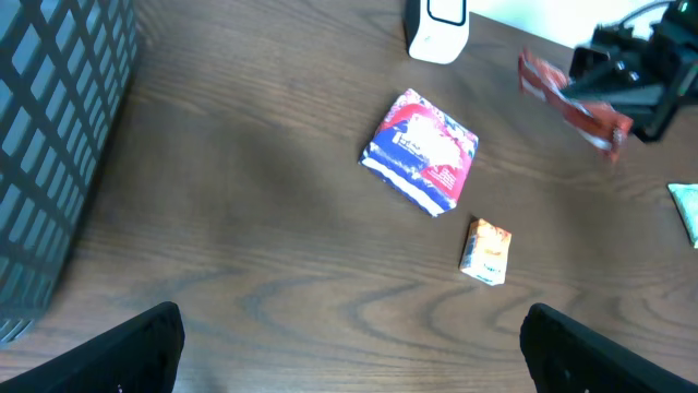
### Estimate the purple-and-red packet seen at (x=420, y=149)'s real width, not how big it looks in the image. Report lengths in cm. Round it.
Around 14 centimetres across.

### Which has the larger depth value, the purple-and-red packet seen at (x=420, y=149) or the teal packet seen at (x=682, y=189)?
It would be the teal packet.

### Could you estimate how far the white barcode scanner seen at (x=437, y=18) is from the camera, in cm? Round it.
About 52 centimetres.

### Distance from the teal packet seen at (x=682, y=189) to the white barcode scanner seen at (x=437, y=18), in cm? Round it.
Straight line: 65 centimetres.

